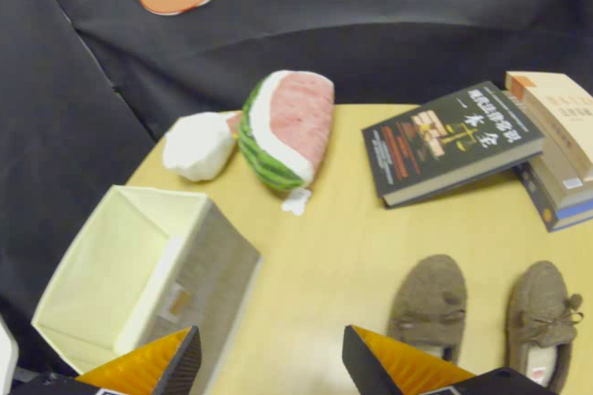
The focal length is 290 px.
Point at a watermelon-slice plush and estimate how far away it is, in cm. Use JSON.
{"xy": [284, 129], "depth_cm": 43.3}
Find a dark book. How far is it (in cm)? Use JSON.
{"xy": [447, 140], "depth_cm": 36.3}
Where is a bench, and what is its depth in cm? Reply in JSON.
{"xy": [325, 251], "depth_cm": 40.4}
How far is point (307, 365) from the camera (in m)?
0.297
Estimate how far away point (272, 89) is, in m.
0.478
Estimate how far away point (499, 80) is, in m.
0.494
